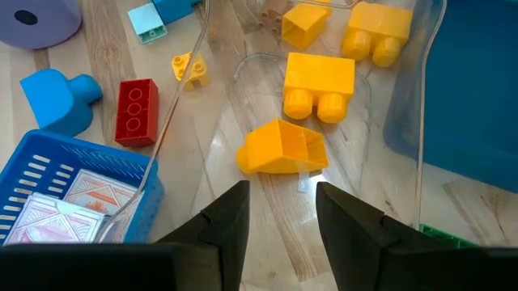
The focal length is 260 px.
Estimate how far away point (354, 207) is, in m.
0.080
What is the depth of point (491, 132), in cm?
25.9
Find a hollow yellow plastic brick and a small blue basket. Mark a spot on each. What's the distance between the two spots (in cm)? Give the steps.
Hollow yellow plastic brick: at (283, 149), depth: about 19.7 cm
Small blue basket: at (51, 156), depth: about 22.2 cm
Offset in the image plane: about 19.6 cm
Depth offset = 22.2 - 19.7 = 2.5 cm
Total distance = sqrt(offset in the image plane^2 + depth offset^2) = sqrt(19.6^2 + 2.5^2) = 19.8 cm
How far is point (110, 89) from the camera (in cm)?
28.7
